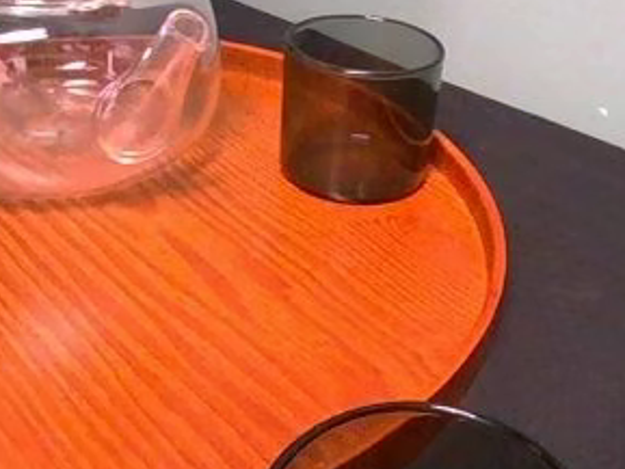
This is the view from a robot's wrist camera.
pixel (x=251, y=413) camera range	26 centimetres
depth to pixel (x=470, y=282)	32 centimetres
measured distance pixel (x=470, y=282) to pixel (x=11, y=305)	16 centimetres
pixel (x=11, y=305) depth (from camera)	29 centimetres
estimated depth of pixel (x=539, y=206)	39 centimetres
pixel (x=139, y=260) or pixel (x=368, y=55) farther away	pixel (x=368, y=55)
true distance pixel (x=368, y=55) to pixel (x=539, y=206)	10 centimetres
distance from camera to pixel (x=5, y=368)	27 centimetres
